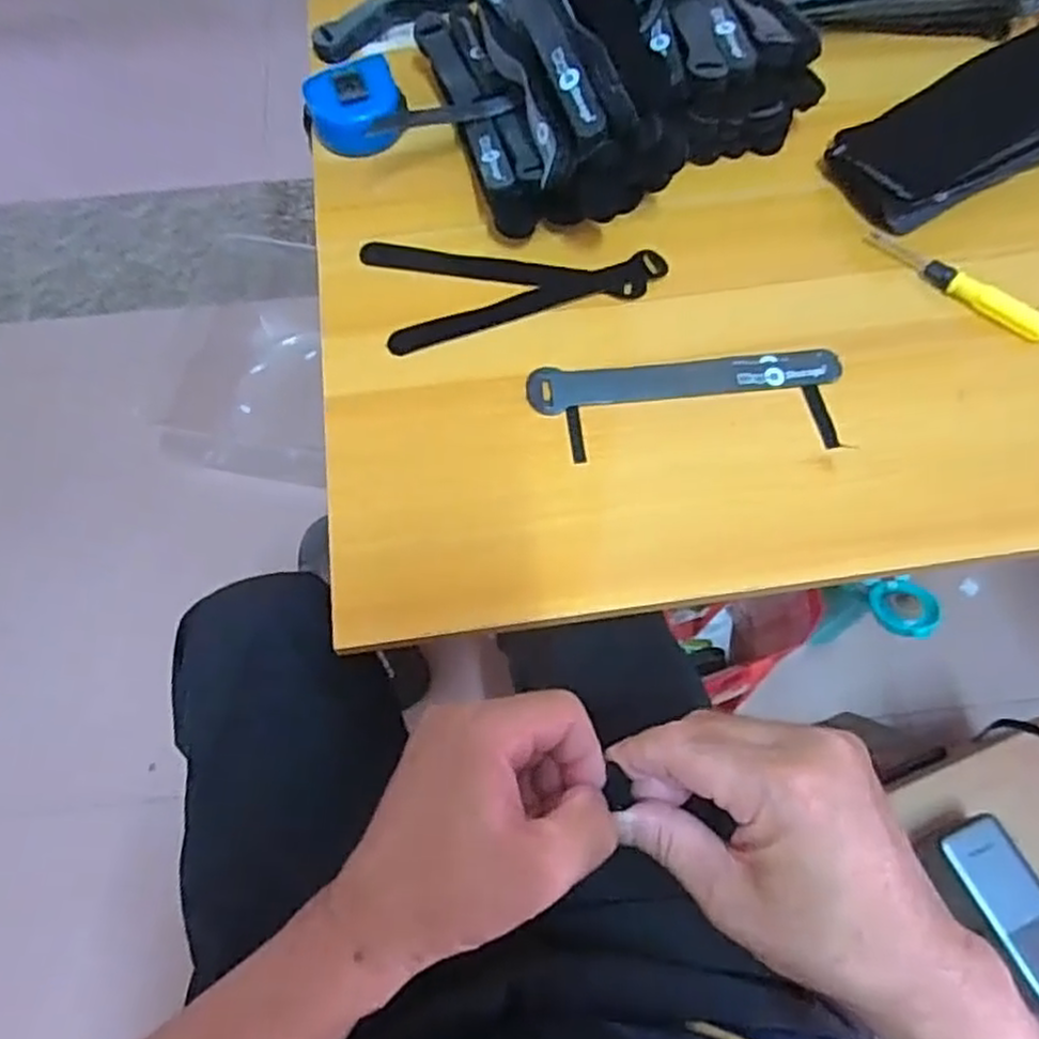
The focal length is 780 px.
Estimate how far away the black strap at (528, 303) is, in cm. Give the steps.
Endpoints: (394, 354), (668, 264)
Physical size ≈ 19.5 cm
Size in pixels = √((668 − 394)² + (354 − 264)²) = 288 px
Depth = focal length × physical size ÷ size in pixels = 780 × 19.5 ÷ 288 = 52.8 cm
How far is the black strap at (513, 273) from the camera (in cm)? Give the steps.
Endpoints: (363, 263), (667, 272)
Physical size ≈ 21.2 cm
Size in pixels = √((667 − 363)² + (272 − 263)²) = 304 px
Depth = focal length × physical size ÷ size in pixels = 780 × 21.2 ÷ 304 = 54.4 cm
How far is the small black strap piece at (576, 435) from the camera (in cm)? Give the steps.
Endpoints: (571, 406), (580, 464)
Physical size ≈ 3.7 cm
Size in pixels = √((580 − 571)² + (464 − 406)²) = 59 px
Depth = focal length × physical size ÷ size in pixels = 780 × 3.7 ÷ 59 = 48.9 cm
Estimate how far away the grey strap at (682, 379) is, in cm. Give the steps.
Endpoints: (526, 393), (841, 371)
Physical size ≈ 20.4 cm
Size in pixels = √((841 − 526)² + (393 − 371)²) = 316 px
Depth = focal length × physical size ÷ size in pixels = 780 × 20.4 ÷ 316 = 50.4 cm
